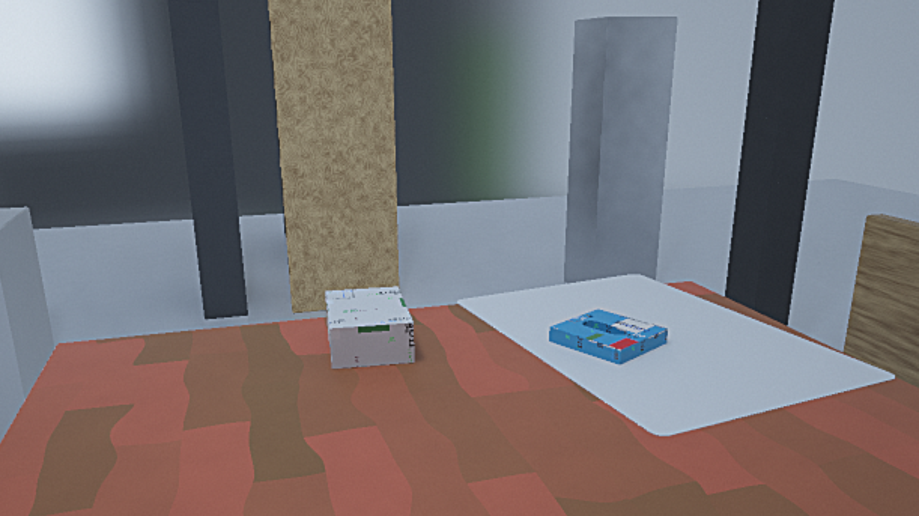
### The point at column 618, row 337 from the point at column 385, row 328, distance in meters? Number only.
0.207

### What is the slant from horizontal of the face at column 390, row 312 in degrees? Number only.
0

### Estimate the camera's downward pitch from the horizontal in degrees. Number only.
15

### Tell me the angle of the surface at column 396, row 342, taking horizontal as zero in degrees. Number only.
90

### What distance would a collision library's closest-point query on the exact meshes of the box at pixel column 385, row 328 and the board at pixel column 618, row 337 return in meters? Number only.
0.130

